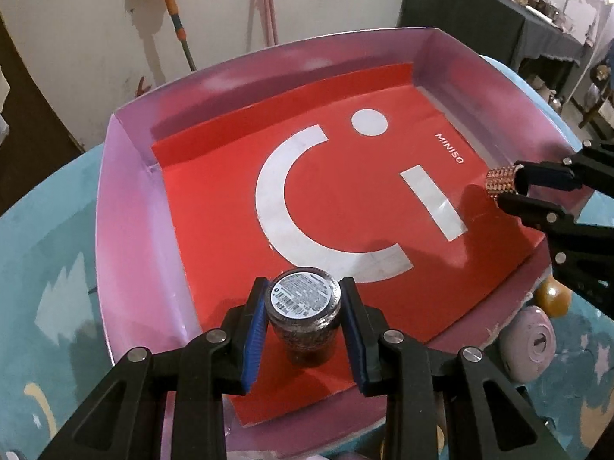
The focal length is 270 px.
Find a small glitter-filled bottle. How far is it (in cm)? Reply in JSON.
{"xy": [304, 297], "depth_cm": 10.0}
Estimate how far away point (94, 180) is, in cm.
20.6
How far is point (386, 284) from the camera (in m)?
0.153
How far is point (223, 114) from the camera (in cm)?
18.7
